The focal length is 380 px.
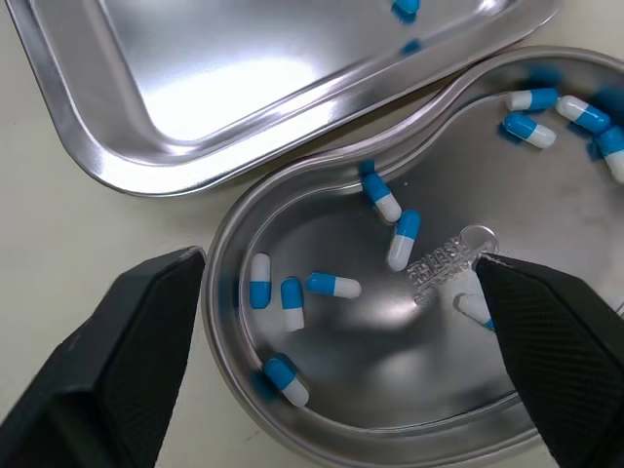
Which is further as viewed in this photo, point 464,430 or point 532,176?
point 532,176

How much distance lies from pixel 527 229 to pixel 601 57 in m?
0.064

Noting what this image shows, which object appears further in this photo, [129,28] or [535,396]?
[129,28]

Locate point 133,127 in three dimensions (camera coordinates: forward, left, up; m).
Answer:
(0.153, 0.074, 0.045)

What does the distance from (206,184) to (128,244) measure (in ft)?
0.167

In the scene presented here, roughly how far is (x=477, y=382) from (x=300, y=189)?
9.6 centimetres

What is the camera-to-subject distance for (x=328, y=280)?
0.143m

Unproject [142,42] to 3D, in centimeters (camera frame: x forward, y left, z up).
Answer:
(16.7, 7.6, 8.7)

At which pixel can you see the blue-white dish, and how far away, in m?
(391, 375), 0.140 m

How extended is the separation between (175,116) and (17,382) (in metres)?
0.126

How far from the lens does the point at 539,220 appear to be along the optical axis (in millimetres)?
147

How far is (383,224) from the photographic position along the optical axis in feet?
0.483

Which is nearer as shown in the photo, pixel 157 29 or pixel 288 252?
pixel 288 252

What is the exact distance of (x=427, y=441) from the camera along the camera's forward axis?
0.127m

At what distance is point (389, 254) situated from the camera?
0.146 meters

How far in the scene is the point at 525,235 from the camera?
146 mm

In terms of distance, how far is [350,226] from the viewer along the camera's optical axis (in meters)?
0.147

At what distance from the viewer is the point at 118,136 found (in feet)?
0.478
